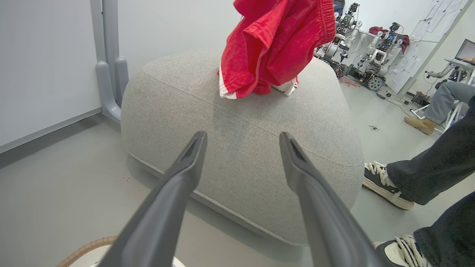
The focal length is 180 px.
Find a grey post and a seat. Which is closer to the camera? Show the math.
Grey post: pixel (107, 74), depth ≈ 56.3 cm
Seat: pixel (241, 122), depth ≈ 33.3 cm
Depths: 33.3 < 56.3
Answer: seat
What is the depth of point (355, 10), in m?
2.532
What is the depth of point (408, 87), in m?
2.760
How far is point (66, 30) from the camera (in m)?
0.425
